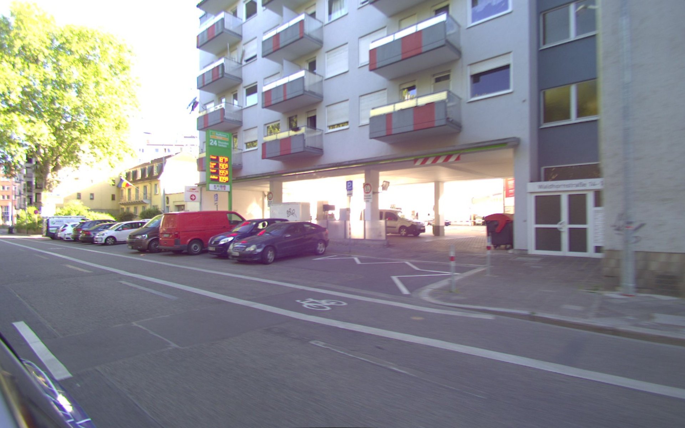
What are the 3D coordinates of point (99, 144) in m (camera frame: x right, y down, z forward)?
(-28.94, -8.09, 43.37)

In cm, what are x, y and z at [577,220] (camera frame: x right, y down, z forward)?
(767, 23, 1136)

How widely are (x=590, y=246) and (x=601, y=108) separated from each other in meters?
5.91

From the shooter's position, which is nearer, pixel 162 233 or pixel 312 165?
pixel 162 233

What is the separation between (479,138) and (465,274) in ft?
21.0

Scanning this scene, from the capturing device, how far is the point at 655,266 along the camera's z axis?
630 centimetres

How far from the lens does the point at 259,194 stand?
103 feet

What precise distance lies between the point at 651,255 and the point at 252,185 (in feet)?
75.7

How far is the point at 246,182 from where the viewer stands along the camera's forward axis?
933 inches

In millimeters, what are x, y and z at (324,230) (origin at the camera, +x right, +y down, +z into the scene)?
(-522, 715, 14685)

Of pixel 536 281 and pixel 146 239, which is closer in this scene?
pixel 536 281

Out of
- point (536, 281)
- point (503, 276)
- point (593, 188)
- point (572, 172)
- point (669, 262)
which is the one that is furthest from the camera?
point (572, 172)

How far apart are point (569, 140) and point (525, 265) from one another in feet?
18.0

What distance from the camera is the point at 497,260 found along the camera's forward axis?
1112 centimetres

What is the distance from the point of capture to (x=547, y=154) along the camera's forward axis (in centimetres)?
1297

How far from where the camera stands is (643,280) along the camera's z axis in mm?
6357

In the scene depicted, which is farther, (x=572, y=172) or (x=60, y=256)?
(x=60, y=256)

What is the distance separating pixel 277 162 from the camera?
69.5ft

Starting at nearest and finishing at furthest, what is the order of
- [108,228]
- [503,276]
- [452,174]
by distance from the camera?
[503,276] < [452,174] < [108,228]

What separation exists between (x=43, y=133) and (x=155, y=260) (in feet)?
118

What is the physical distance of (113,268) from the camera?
11.3 metres

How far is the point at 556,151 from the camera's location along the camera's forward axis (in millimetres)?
12773

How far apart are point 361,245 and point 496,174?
9360mm
